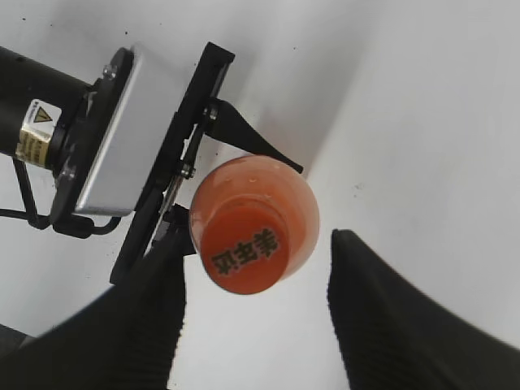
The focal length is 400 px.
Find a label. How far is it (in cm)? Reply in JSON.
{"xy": [42, 115], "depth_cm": 21.2}
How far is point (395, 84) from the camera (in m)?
0.353
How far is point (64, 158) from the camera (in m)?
0.213
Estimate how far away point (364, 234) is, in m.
0.364
